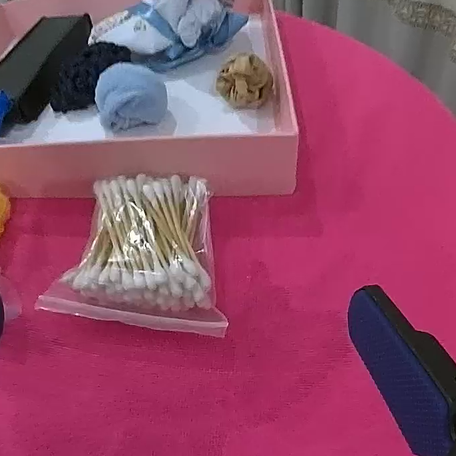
<question>is the beige scrunchie thinner than 0.72 inches across
A) Yes
B) No</question>
<answer>B</answer>
<question>In terms of distance to the camera, which is greater: the pink box or the beige scrunchie?
A) the beige scrunchie
B) the pink box</question>
<answer>A</answer>
